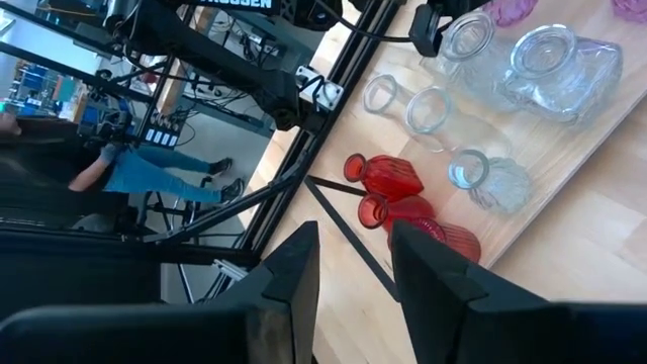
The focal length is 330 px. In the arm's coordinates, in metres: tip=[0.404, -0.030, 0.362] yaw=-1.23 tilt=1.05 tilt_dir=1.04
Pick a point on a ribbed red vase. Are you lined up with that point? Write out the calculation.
Ribbed red vase: pixel (387, 176)
Where the gripper would land if lowered vertically: (599, 282)
Offset right in the image ≈ -0.165 m
Offset up in the image ≈ 0.135 m
Image right, in the arm's axes = (cos(yaw), sin(yaw)) = (cos(-1.23), sin(-1.23)) = (0.334, -0.942)
Image up, in the arm's axes = (-sin(yaw), cos(yaw)) = (0.942, 0.334)
Move = offset right * image right + offset up * image up = -0.165 * (0.334, -0.942) + 0.135 * (0.942, 0.334) = (0.072, 0.201) m
Goal = tip + move = (0.404, -0.030) + (0.072, 0.201) = (0.476, 0.171) m
Length of the move = sqrt(0.072^2 + 0.201^2) = 0.214 m
Lined up (within 0.02 m)? 0.214 >= 0.02, so no
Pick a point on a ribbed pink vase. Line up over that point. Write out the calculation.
Ribbed pink vase: pixel (503, 15)
Where the gripper would land if lowered vertically: (599, 282)
Offset right in the image ≈ -0.007 m
Offset up in the image ≈ 0.321 m
Image right, in the arm's axes = (cos(yaw), sin(yaw)) = (cos(-1.23), sin(-1.23)) = (0.334, -0.942)
Image up, in the arm's axes = (-sin(yaw), cos(yaw)) = (0.942, 0.334)
Move = offset right * image right + offset up * image up = -0.007 * (0.334, -0.942) + 0.321 * (0.942, 0.334) = (0.300, 0.114) m
Goal = tip + move = (0.404, -0.030) + (0.300, 0.114) = (0.704, 0.084) m
Length of the move = sqrt(0.300^2 + 0.114^2) = 0.321 m
Lined up to begin with (within 0.02 m)? 0.321 >= 0.02, so no
